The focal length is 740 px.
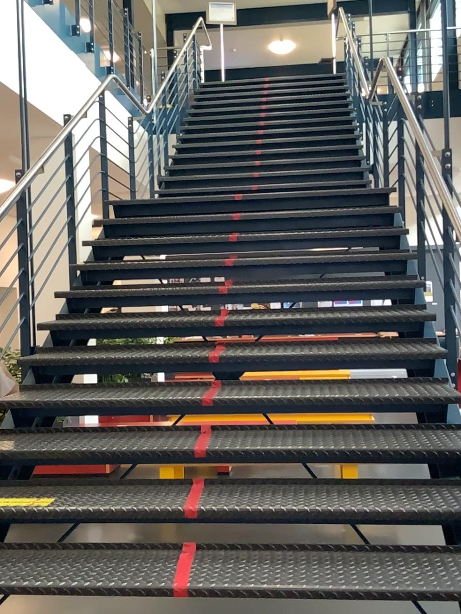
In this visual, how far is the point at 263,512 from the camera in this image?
295cm

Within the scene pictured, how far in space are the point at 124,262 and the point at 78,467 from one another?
1.76m

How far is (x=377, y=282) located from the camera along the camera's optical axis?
441 centimetres

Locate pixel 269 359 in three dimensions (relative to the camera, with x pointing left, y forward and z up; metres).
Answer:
(-0.20, 3.73, -0.26)

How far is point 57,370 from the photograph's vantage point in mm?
3795

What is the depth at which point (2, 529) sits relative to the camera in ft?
9.67

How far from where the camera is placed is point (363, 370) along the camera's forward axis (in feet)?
11.9

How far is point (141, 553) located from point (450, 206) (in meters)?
1.89

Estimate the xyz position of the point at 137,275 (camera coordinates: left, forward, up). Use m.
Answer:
(0.57, 4.56, 0.19)

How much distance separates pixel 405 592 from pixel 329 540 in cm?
38

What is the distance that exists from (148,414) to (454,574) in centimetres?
155

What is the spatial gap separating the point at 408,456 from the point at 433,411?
0.30 metres

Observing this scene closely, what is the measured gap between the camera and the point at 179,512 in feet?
9.74

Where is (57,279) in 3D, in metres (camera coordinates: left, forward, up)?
(1.03, 4.42, 0.17)

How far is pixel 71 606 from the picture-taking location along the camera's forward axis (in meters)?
2.56

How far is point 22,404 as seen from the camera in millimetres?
3703

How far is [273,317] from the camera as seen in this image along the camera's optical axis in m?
4.12
